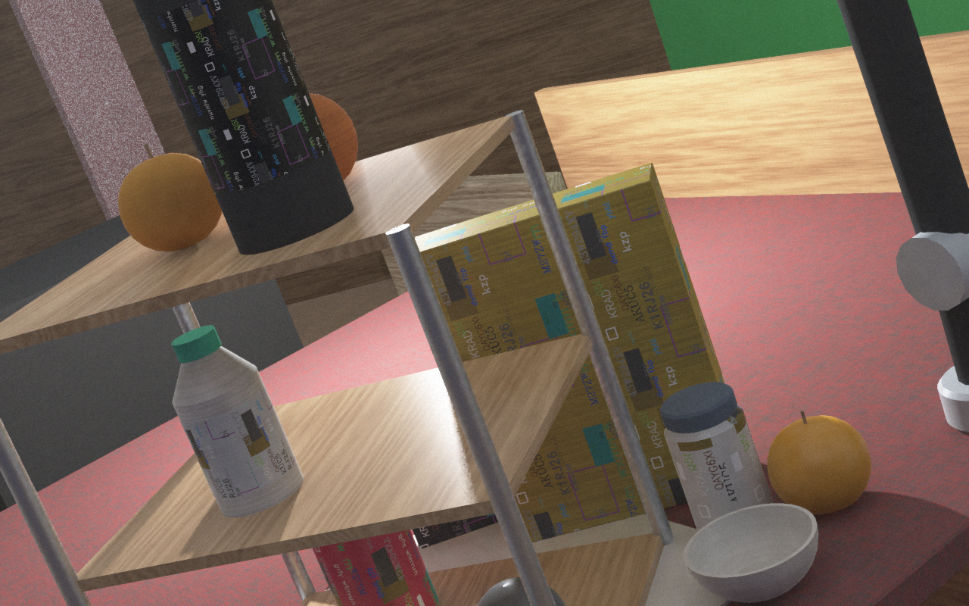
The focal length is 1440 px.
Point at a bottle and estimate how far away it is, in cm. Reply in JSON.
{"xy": [232, 426], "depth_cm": 93.7}
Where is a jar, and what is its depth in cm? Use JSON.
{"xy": [713, 451], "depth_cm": 104.2}
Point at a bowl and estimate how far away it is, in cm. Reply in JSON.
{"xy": [752, 551], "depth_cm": 102.7}
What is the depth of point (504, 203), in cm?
327.2
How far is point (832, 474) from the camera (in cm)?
102.8
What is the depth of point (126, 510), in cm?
162.6
